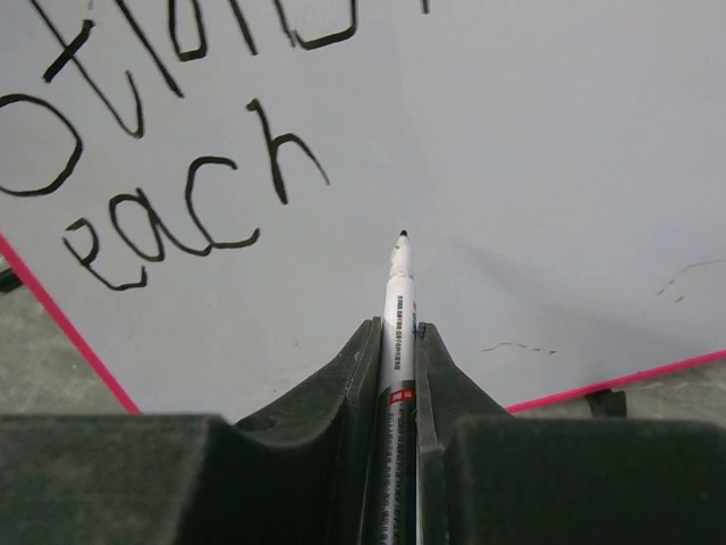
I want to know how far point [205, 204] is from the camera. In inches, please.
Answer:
8.7 inches
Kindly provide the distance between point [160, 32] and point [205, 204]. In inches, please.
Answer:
2.7 inches
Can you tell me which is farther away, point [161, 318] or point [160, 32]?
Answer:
Point [161, 318]
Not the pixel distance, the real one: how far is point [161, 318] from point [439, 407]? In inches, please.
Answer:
7.9 inches
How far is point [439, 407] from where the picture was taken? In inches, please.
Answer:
3.3 inches
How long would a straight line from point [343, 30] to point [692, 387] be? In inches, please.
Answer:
11.4 inches
